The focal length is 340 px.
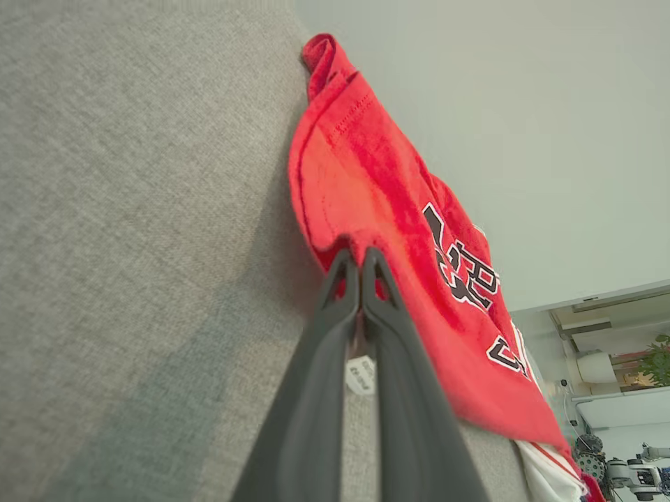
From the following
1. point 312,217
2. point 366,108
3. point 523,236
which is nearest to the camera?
point 312,217

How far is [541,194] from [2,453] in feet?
2.526

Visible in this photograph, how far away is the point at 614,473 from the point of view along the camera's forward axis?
2.477 meters

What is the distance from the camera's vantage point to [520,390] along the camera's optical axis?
0.922ft

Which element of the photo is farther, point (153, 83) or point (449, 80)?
point (449, 80)

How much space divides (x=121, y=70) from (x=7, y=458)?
0.115 meters

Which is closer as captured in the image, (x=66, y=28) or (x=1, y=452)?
(x=1, y=452)

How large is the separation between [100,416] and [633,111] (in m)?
0.731

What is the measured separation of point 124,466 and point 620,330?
5107mm

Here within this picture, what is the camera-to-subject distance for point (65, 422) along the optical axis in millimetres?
79

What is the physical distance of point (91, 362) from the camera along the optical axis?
0.086 metres

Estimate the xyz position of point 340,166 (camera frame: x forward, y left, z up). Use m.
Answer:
(0.195, -0.004, 0.048)

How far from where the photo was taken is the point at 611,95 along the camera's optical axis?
0.495 m

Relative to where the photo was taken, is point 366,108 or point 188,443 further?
point 366,108

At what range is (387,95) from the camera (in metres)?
0.578

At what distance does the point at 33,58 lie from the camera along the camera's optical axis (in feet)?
0.310

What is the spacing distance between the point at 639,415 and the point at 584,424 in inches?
19.39

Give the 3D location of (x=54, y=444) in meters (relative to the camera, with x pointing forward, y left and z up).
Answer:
(0.077, 0.064, -0.044)

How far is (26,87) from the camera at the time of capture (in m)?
0.091

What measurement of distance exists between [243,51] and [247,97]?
0.033 metres

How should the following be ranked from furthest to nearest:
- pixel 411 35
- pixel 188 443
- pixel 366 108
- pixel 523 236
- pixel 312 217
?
pixel 523 236, pixel 411 35, pixel 366 108, pixel 312 217, pixel 188 443

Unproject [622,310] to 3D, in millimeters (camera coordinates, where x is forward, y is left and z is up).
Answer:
(3631, -3235, -677)

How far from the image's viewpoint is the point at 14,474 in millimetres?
71
